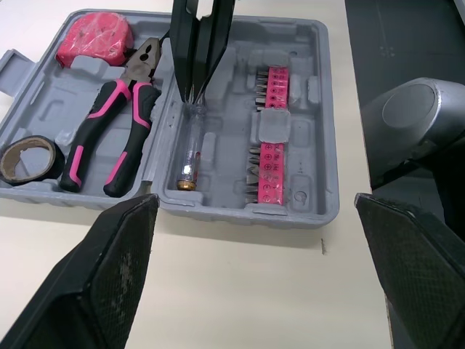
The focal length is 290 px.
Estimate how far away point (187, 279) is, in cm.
17.6
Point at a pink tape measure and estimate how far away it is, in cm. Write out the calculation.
Location: (90, 44)
Endpoints: (64, 39), (133, 38)
Apparent size = √((133 - 64)² + (39 - 38)²) = 69 px
True size ≈ 6.0 cm
Depth = focal length × true size / apparent size = 290 × 6.0 / 69 = 25.2 cm
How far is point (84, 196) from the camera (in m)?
0.180
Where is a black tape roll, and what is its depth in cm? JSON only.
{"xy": [28, 158], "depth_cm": 20.7}
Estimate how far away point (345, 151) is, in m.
0.219
